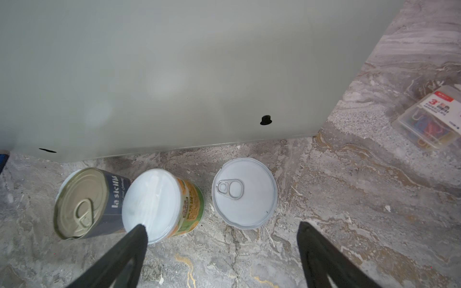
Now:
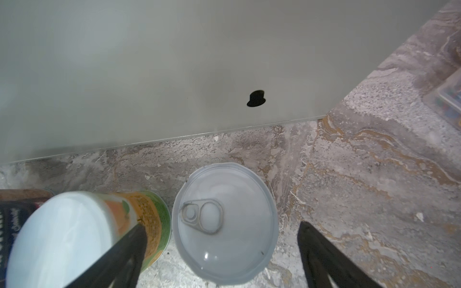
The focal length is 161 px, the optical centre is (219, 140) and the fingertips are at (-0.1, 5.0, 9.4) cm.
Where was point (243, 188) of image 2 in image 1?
[257, 174]
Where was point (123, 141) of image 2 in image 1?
[175, 145]
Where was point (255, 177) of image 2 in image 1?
[266, 168]
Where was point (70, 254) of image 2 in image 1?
[158, 201]
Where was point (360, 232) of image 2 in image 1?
[342, 217]
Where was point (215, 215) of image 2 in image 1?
[238, 188]
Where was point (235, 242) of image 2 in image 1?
[250, 205]
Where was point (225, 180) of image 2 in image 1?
[246, 168]
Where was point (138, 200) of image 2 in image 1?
[187, 182]
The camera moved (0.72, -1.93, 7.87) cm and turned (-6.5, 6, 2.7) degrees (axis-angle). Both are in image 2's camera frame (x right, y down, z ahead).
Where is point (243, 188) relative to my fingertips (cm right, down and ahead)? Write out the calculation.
Match in image 1: (257, 174)
Lens distortion: small
Without the rotation = (257, 174) rotated by (6.5, -6, -2.7) degrees = (240, 153)
Disparity in y = 153 - 188 = -35 px
Pixels from centre = 153 - 140 = 13 px
Depth = (focal length · move down - pixels from centre · move ahead) / disparity = (161 · (-1.93) - 13 · 7.87) / (-35) = (-310.73 - 102.31) / (-35) = -413.04 / (-35) = 11.8 cm
Right of the camera ≈ 1.8 cm
Down from the camera ≈ 3.3 cm
Offset = (right, down, depth) - fingertips = (1.8, 3.3, 11.8) - (-0.1, 5.0, 9.4) = (1.9, -1.7, 2.4) cm
If I closed now, would that point be between the fingertips? no
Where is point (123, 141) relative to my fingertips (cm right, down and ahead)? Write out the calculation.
Match in image 1: (175, 145)
Lens distortion: small
Without the rotation = (175, 145) rotated by (6.5, -6, -2.7) degrees = (156, 129)
Disparity in x = 156 - 123 = 33 px
Pixels from centre = 156 - 219 = -63 px
Depth = (focal length · move right - pixels from centre · move ahead) / disparity = (161 · 0.72 - (-63) · 7.87) / 33 = (115.92 - (-495.81)) / 33 = 611.73 / 33 = 18.5 cm
Right of the camera = (x - centre x) · depth / focal length = (123 - 219) · 18.5 / 161 = -11.0 cm
Down from the camera = (y - centre y) · depth / focal length = (141 - 140) · 18.5 / 161 = 0.1 cm
Offset = (right, down, depth) - fingertips = (-11.0, 0.1, 18.5) - (-0.1, 5.0, 9.4) = (-10.9, -4.9, 9.1) cm
If I closed now, would that point be between the fingertips? no
